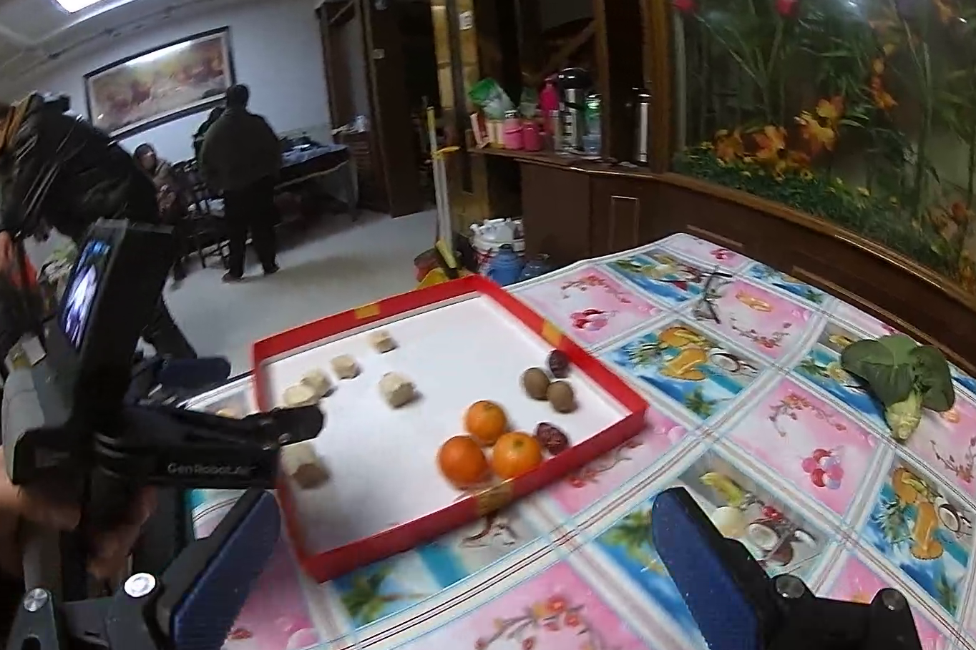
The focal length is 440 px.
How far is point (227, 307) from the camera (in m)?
2.427
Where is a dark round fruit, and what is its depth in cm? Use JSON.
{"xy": [549, 436], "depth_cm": 29.1}
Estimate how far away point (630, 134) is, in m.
1.361
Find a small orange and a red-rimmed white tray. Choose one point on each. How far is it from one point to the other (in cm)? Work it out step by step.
Small orange: at (518, 452), depth ~ 26.5 cm
Red-rimmed white tray: at (466, 339), depth ~ 41.6 cm
Gap across the image ~ 8.4 cm
Depth gap = 41.6 - 26.5 = 15.1 cm
Distance = sqrt(gap across the image**2 + depth gap**2) = sqrt(8.4**2 + 15.1**2) = 17.3 cm
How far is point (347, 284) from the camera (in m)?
2.466
